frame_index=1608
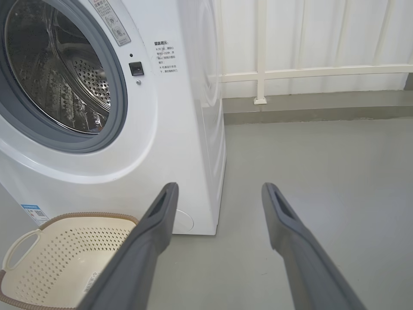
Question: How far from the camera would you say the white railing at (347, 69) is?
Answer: approx. 96.6 centimeters

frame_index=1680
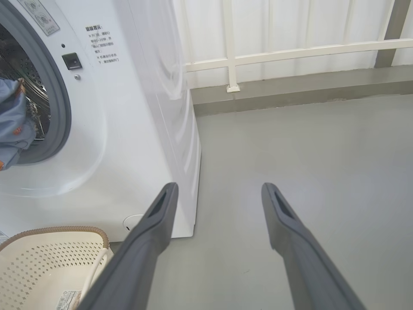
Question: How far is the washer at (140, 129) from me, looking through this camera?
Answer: approx. 33.5 centimeters

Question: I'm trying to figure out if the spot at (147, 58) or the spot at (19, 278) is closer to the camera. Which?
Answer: the spot at (147, 58)

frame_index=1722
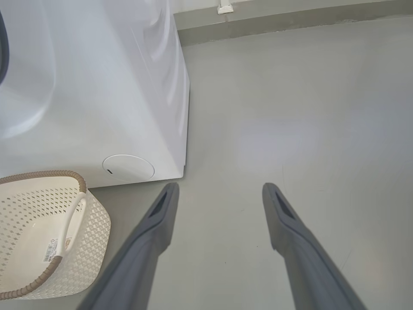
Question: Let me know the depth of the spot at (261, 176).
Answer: approx. 46.9 centimeters

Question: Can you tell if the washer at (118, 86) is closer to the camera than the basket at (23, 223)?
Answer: yep

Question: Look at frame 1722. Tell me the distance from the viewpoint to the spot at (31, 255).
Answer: approx. 45.2 centimeters

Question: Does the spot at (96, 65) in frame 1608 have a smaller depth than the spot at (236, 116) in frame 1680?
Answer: yep

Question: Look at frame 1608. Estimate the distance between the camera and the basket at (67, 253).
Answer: approx. 56.1 centimeters

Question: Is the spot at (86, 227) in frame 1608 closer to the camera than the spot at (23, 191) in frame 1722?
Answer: nope

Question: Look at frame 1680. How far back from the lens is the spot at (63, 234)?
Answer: approx. 47.7 centimeters

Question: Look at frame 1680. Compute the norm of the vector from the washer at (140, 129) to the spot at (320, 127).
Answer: approx. 76.1 centimeters

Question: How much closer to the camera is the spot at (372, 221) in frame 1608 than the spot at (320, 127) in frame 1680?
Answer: 29.9 centimeters

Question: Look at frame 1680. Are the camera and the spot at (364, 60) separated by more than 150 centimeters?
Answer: nope

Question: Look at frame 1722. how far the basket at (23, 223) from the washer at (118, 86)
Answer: approx. 44.0 centimeters

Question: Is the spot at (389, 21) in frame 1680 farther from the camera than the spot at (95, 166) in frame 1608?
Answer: yep

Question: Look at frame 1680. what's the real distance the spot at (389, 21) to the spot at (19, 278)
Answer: approx. 161.3 centimeters

